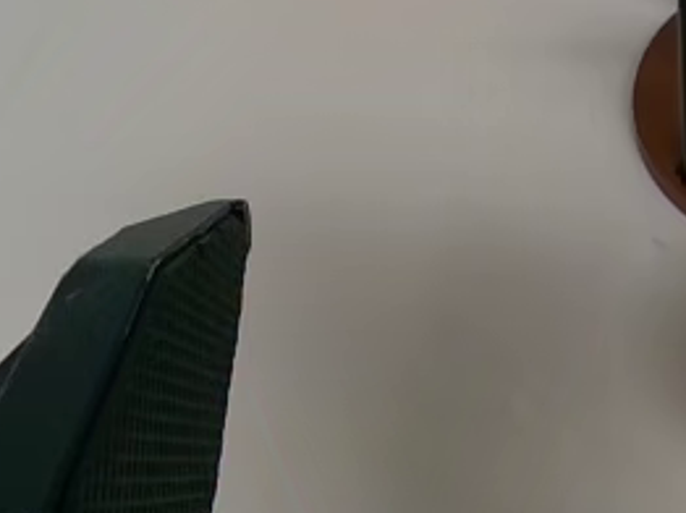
Input: Distance between the surface at (378, 56) and the surface at (103, 459) please
Output: I get 317 mm.
Input: Distance between the surface at (676, 482) and the surface at (158, 396) please
Output: I get 225 mm.
Input: Distance between the surface at (585, 399) and the surface at (611, 257) please
Output: I get 46 mm.
Input: What depth does the camera see the surface at (676, 482) at?
Output: About 273 mm.
